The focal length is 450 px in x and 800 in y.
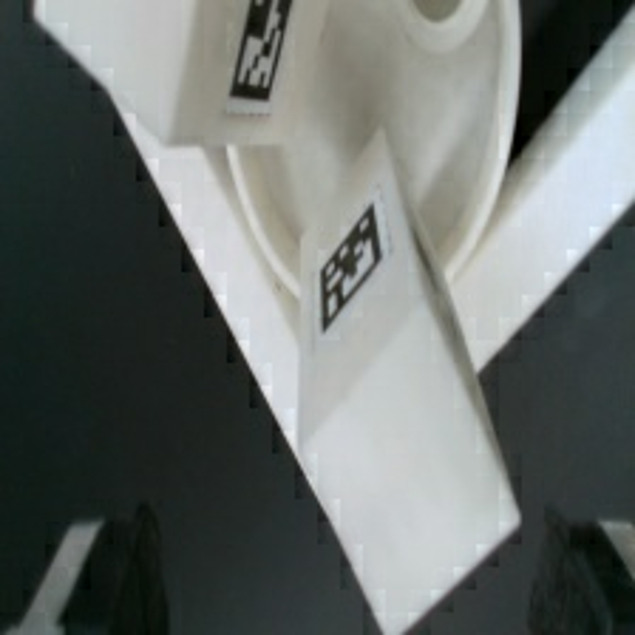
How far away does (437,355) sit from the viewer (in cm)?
9.2

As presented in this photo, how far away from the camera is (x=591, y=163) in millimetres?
141

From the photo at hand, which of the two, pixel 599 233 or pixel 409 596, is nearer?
pixel 409 596

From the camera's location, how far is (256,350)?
17.8 cm

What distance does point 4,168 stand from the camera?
0.220 meters

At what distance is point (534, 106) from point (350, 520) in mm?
120

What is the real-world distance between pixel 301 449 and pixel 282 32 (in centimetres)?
6.9

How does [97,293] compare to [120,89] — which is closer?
[120,89]

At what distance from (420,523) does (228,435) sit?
0.472 feet

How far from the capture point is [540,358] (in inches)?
7.34

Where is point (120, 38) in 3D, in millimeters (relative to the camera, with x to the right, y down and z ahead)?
(-44, -34, 98)

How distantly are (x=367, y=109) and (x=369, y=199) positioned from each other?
0.050 m

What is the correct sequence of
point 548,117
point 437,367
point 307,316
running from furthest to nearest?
1. point 548,117
2. point 307,316
3. point 437,367

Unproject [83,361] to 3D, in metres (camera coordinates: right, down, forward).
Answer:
(-0.124, 0.014, 0.234)

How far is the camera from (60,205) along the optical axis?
0.218m

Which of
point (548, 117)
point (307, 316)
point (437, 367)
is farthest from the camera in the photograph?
point (548, 117)

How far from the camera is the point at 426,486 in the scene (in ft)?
0.320

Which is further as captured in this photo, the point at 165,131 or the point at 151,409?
the point at 151,409

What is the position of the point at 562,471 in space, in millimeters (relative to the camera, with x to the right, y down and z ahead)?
(104, 39, 194)

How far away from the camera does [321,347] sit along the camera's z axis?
0.379 feet

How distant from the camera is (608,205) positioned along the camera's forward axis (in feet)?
0.465

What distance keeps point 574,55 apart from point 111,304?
210 mm

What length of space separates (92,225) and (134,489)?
83 millimetres
